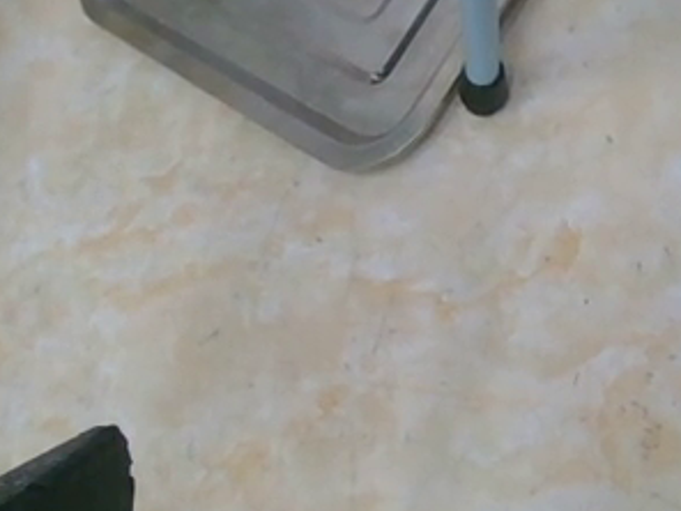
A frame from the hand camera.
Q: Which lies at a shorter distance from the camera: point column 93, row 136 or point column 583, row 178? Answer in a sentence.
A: Point column 583, row 178 is nearer the lens.
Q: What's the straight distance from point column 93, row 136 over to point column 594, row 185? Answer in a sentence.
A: My estimate is 0.280 m.
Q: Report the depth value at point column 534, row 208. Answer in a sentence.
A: Point column 534, row 208 sits about 0.388 m away.
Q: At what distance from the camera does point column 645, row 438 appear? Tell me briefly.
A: 0.335 m.
